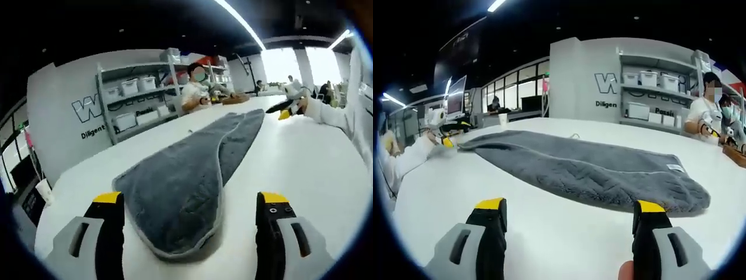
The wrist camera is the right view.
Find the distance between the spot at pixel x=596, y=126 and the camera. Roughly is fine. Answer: approximately 28 inches
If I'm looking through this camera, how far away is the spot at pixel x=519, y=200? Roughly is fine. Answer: approximately 6 inches
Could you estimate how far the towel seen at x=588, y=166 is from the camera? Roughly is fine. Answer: approximately 9 inches
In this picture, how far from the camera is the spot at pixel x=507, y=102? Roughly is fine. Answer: approximately 186 inches
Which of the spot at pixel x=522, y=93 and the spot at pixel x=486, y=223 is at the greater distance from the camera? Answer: the spot at pixel x=522, y=93
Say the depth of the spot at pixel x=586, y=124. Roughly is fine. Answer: approximately 32 inches
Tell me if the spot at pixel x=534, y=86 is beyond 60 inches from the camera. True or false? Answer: true
